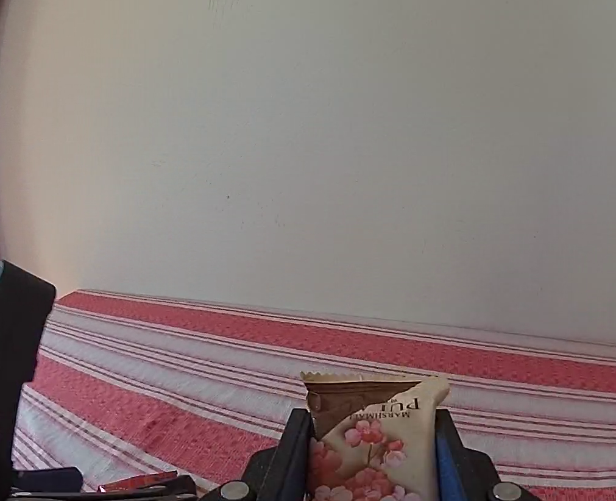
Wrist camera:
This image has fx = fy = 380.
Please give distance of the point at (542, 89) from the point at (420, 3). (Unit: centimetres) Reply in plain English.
The straight-line distance between the point at (542, 89) and the point at (420, 3) is 13.9 cm.
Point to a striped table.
(607, 421)
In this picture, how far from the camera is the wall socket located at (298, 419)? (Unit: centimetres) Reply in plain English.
I can't find the wall socket in this picture.
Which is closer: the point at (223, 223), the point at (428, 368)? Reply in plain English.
The point at (223, 223) and the point at (428, 368) differ in depth, and the closer of them is the point at (428, 368).
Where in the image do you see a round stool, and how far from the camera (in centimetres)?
I can't find the round stool in this picture.
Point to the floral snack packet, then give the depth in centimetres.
(376, 482), 8.0 cm
